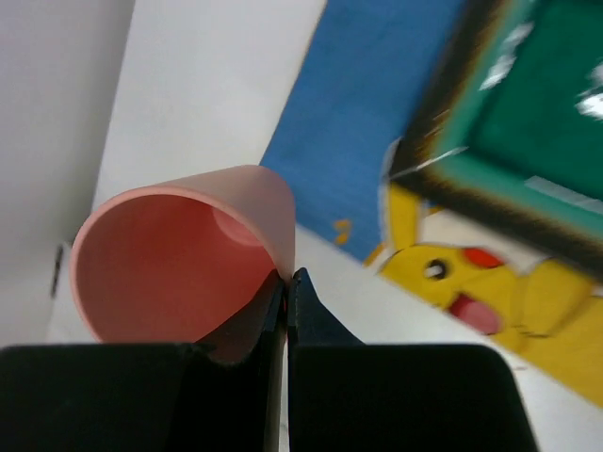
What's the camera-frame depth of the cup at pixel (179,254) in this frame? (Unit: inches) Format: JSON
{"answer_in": 7.8}
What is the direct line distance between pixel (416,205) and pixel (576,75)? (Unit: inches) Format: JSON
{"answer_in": 5.4}
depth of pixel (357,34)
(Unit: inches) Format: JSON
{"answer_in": 12.3}
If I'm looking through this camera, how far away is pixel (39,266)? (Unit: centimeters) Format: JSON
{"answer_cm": 54.0}
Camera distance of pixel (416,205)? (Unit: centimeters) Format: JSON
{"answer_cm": 31.2}
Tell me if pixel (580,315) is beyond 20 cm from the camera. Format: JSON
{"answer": true}
